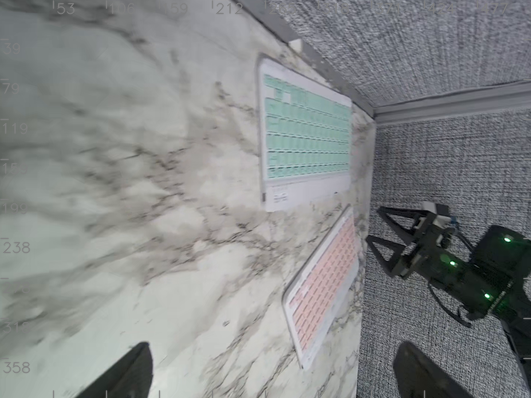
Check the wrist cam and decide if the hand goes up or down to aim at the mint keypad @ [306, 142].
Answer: up
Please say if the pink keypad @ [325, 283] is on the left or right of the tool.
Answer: right
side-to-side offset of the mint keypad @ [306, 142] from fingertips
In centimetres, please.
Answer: right by 4.8
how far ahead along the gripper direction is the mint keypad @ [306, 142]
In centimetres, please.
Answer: 26.9
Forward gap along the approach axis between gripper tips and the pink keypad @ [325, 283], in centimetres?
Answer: 26.3
